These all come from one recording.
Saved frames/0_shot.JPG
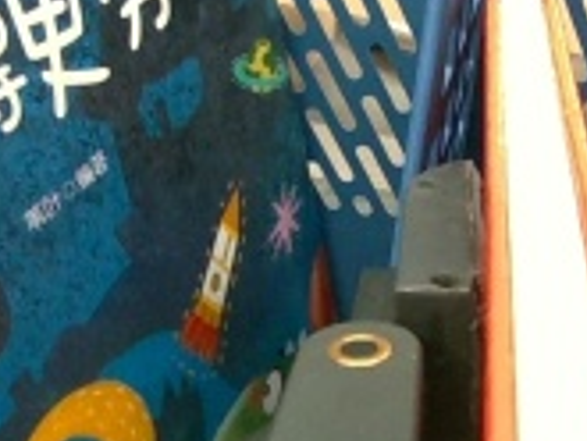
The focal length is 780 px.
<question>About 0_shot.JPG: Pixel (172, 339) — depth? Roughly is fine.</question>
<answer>0.18m</answer>
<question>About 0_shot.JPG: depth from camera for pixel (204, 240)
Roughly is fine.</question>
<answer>0.19m</answer>
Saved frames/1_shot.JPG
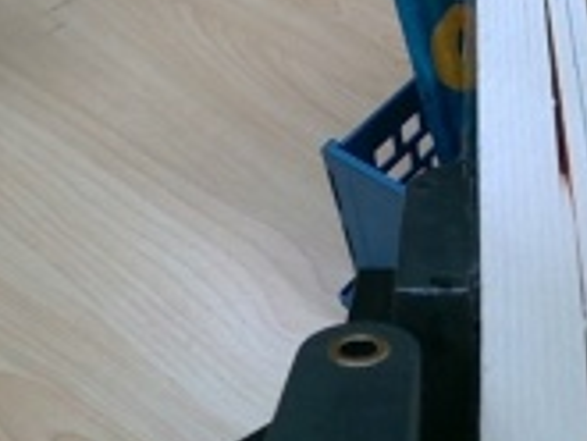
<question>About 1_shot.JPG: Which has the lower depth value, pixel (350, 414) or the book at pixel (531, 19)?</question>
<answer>pixel (350, 414)</answer>
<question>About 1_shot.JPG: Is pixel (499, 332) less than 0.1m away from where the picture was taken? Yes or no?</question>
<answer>yes</answer>
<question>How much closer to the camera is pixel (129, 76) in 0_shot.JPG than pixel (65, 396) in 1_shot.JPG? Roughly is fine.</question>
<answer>0.21m</answer>
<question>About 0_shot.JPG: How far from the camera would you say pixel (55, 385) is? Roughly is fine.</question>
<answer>0.15m</answer>
